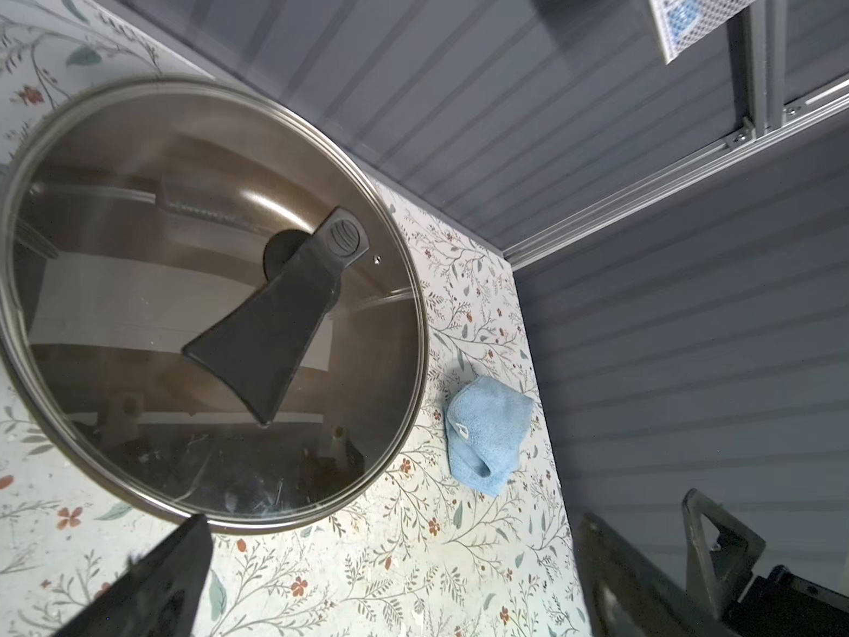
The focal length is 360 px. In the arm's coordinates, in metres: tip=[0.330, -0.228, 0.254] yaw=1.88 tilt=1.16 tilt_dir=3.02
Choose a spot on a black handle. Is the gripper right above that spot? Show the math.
Black handle: at (278, 315)
Going straight down, the gripper lands at: (148, 537)
Gap right in the image ≈ -0.012 m (measured parallel to the ground, though from here the point appears right of the landing spot)
Gap up in the image ≈ 0.083 m
Image right, in the arm's axes = (cos(yaw), sin(yaw)) = (cos(1.88), sin(1.88)) = (-0.304, 0.953)
Image up, in the arm's axes = (-sin(yaw), cos(yaw)) = (-0.953, -0.304)
Move = gap right · image right + gap up · image up = -0.012 · (-0.304, 0.953) + 0.083 · (-0.953, -0.304) = (-0.075, -0.037) m
Goal = tip + move = (0.330, -0.228) + (-0.075, -0.037) = (0.255, -0.265) m
Length of the move = √((-0.075)² + (-0.037)²) = 0.084 m
Lined up (within 0.02 m)? 0.084 ≥ 0.02, so no
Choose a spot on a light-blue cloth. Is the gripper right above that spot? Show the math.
Light-blue cloth: at (486, 433)
Going straight down, the gripper lands at: (148, 537)
Gap right in the image ≈ 0.318 m
Gap up in the image ≈ 0.106 m
Image right, in the arm's axes = (cos(yaw), sin(yaw)) = (cos(1.88), sin(1.88)) = (-0.304, 0.953)
Image up, in the arm's axes = (-sin(yaw), cos(yaw)) = (-0.953, -0.304)
Move = gap right · image right + gap up · image up = 0.318 · (-0.304, 0.953) + 0.106 · (-0.953, -0.304) = (-0.198, 0.271) m
Goal = tip + move = (0.330, -0.228) + (-0.198, 0.271) = (0.132, 0.043) m
Length of the move = √((-0.198)² + 0.271²) = 0.336 m
Lined up (within 0.02 m)? 0.336 ≥ 0.02, so no
